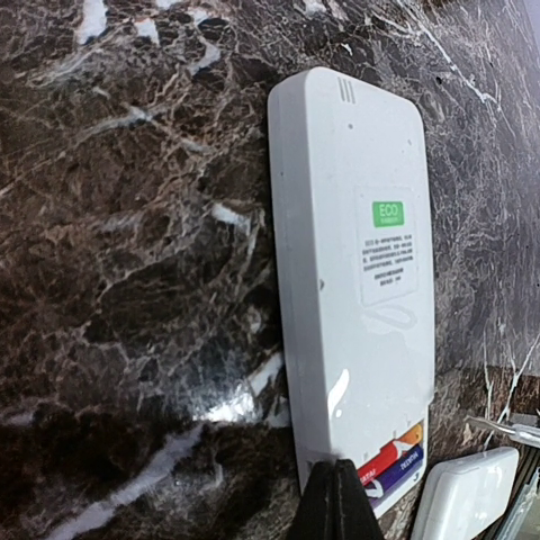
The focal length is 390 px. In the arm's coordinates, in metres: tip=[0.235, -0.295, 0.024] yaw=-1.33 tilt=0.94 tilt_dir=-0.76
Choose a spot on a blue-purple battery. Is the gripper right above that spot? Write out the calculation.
Blue-purple battery: pixel (406, 466)
Going straight down, the gripper lands at: (297, 461)
Offset right in the picture ≈ 0.037 m
Offset up in the picture ≈ -0.013 m
Picture right, in the arm's axes = (cos(yaw), sin(yaw)) = (cos(-1.33), sin(-1.33)) = (0.238, -0.971)
Picture up, in the arm's axes = (-sin(yaw), cos(yaw)) = (0.971, 0.238)
Move = offset right × picture right + offset up × picture up = 0.037 × (0.238, -0.971) + (-0.013) × (0.971, 0.238) = (-0.004, -0.039) m
New position = tip + move = (0.235, -0.295) + (-0.004, -0.039) = (0.231, -0.334) m
Distance to move = √((-0.004)² + (-0.039)²) = 0.039 m
Lined up (within 0.02 m)? 0.039 ≥ 0.02, so no
